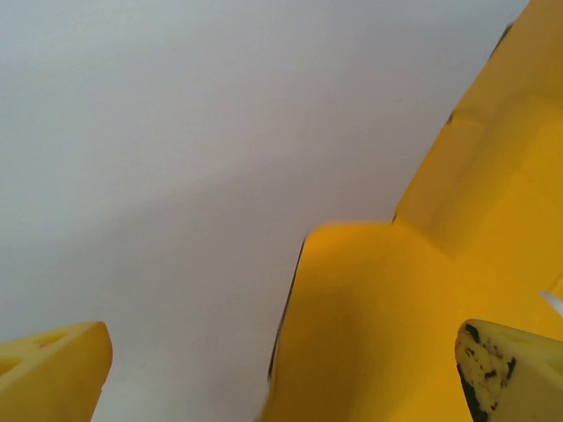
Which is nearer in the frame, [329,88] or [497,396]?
[497,396]

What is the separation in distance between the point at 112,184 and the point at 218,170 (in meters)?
0.066

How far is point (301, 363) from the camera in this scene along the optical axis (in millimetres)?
194

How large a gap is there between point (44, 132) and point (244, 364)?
18.9 cm

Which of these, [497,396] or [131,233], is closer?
[497,396]

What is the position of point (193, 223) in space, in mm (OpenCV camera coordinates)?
(-53, 8, 213)

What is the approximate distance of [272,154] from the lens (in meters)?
0.238

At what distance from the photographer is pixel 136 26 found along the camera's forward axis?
257 millimetres

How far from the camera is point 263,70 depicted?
0.860 ft

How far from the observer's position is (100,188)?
21.1 centimetres

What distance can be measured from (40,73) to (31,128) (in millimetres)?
44

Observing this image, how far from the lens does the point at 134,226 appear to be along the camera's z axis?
0.206 metres

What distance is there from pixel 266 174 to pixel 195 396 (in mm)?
137

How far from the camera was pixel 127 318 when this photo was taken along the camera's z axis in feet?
0.619

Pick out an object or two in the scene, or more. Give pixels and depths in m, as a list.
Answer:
- paper box [378, 325]: 0.207 m

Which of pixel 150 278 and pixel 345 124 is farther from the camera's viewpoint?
pixel 345 124

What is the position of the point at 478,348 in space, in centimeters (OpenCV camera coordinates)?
(4.8, 3.3, 8.3)

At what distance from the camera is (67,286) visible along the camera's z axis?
189 millimetres
